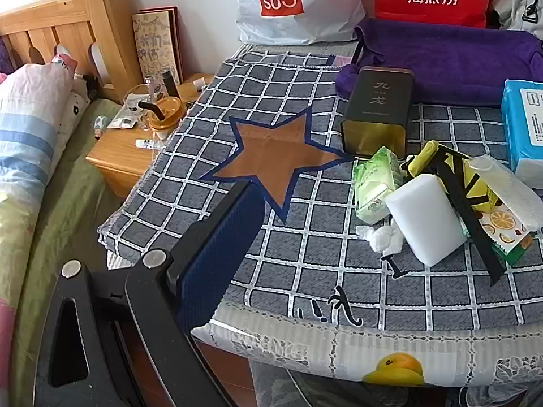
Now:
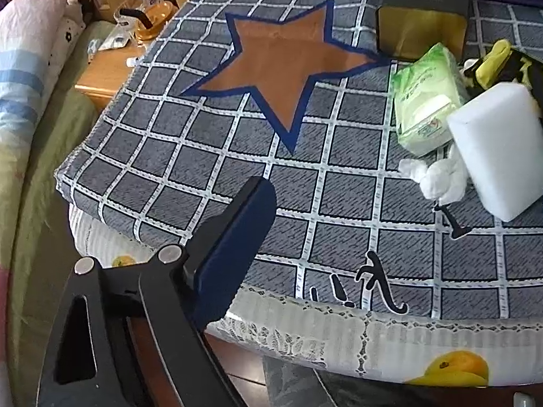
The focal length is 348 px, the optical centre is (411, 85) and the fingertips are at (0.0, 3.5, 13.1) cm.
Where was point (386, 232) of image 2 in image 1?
[349, 274]
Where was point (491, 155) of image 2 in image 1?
[414, 222]
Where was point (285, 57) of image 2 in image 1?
[277, 154]
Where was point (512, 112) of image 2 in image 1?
[428, 194]
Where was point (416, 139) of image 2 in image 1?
[367, 213]
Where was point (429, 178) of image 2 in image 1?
[375, 238]
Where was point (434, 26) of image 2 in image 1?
[384, 131]
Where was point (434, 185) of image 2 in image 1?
[378, 242]
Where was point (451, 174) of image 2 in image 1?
[391, 235]
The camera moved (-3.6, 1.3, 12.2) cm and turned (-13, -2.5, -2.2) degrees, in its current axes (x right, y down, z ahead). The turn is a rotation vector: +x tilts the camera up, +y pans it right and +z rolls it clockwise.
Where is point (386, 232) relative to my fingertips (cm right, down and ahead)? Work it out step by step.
In image 1: (349, 274)
Lens distortion: too large to triangulate
Depth by eye ≈ 21.9 cm
Right of the camera ≈ -1.7 cm
Down from the camera ≈ 9.9 cm
From the fingertips = (right, down, depth) - fingertips = (-1.7, 9.9, 21.9) - (0.0, 3.5, 13.1) = (-1.7, 6.4, 8.8) cm
Would closing now pinch that exact spot? no
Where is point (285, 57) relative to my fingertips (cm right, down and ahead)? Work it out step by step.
In image 1: (277, 154)
Lens distortion: too large to triangulate
Depth by eye ≈ 32.1 cm
Right of the camera ≈ -12.2 cm
Down from the camera ≈ -2.7 cm
From the fingertips = (right, down, depth) - fingertips = (-12.2, -2.7, 32.1) - (0.0, 3.5, 13.1) = (-12.2, -6.2, 19.0) cm
Would closing now pinch that exact spot? no
